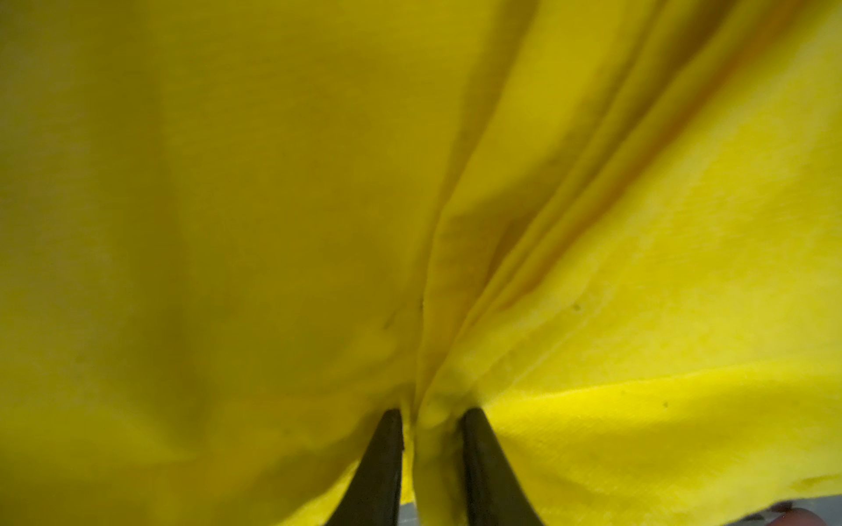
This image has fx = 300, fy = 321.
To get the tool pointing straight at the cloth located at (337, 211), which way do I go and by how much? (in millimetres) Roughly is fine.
22 millimetres left, then 64 millimetres up

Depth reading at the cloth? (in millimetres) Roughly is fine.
approx. 75 millimetres

